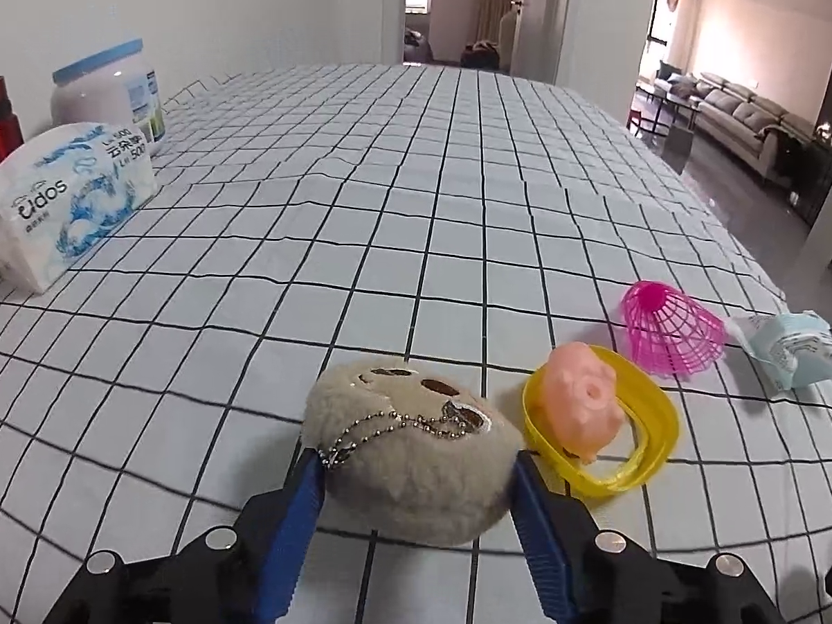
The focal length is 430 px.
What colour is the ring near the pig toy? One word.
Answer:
Yellow
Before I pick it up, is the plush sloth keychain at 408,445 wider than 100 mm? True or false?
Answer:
false
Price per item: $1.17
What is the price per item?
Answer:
$1.17
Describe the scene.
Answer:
A gripper with blue-lined fingers is around a fluffy beige plush toy with a ball chain on a table covered in a white cloth with black grid lines. To the right are a pink pig toy with a yellow ring, a pink mesh cone and a pale blue packet, while a tissue pack and a lidded tub sit on the left. A sofa is visible in the room behind.
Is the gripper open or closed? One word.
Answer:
Open
